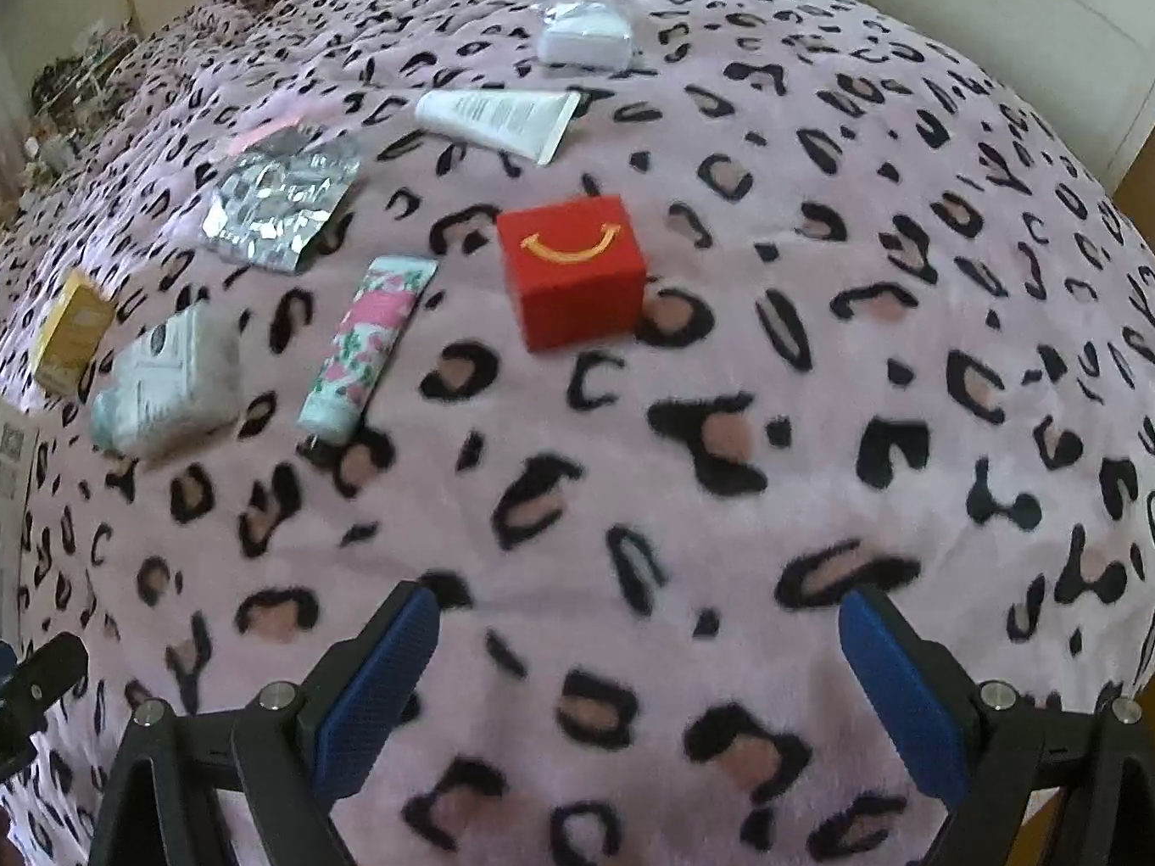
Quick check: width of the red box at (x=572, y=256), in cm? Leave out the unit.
5.1
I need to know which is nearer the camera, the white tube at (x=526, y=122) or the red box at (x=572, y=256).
red box
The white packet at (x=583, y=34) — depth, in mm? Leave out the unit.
263
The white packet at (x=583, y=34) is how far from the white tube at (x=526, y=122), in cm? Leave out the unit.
9.8
